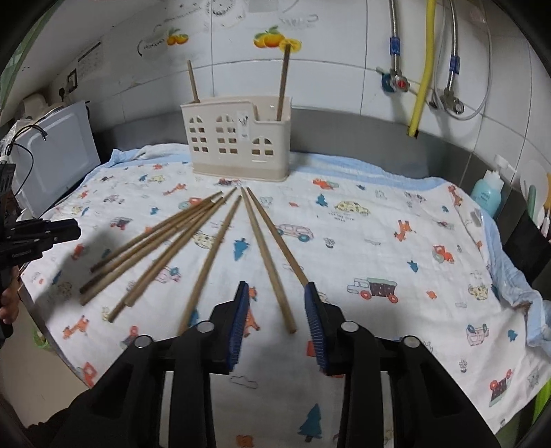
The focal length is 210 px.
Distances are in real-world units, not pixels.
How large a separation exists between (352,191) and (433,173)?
0.854 feet

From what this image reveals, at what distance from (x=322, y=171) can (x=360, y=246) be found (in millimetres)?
203

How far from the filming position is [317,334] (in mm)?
84

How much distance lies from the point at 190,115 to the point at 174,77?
0.710 feet

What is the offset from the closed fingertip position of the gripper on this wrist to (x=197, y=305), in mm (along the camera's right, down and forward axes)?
(-76, 32, 59)

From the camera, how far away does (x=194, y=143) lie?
1.159 feet

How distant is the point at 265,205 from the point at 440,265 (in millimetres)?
266

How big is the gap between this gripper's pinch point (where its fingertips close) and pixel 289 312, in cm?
6.7

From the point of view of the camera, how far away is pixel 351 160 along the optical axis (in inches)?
16.52

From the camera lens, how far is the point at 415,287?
0.197 meters

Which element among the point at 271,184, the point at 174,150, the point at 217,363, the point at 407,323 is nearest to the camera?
the point at 217,363

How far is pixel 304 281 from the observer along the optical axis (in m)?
0.208

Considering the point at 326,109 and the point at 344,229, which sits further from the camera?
the point at 326,109

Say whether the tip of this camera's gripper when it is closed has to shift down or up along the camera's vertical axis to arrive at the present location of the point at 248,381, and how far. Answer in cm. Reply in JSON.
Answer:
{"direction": "down", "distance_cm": 8.0}

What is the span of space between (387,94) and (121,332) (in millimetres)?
581

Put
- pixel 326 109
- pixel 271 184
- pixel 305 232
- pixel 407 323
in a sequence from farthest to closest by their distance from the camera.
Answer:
pixel 326 109
pixel 271 184
pixel 305 232
pixel 407 323

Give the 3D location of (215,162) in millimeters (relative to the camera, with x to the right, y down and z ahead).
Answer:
(-109, -133, 365)

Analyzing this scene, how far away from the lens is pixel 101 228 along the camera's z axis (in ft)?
0.894

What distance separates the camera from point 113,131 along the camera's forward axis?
1.529 ft

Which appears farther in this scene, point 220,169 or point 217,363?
point 220,169

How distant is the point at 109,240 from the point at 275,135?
12.14 inches

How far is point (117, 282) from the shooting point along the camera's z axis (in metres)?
0.201

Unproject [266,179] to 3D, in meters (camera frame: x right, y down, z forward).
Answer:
(-0.016, -0.096, 0.362)

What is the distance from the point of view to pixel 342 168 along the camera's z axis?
0.417m

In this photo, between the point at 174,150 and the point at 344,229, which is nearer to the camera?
the point at 344,229

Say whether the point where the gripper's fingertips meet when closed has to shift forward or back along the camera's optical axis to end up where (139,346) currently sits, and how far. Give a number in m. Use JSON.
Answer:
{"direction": "back", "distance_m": 0.069}

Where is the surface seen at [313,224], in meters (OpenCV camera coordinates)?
(0.051, -0.014, 0.277)
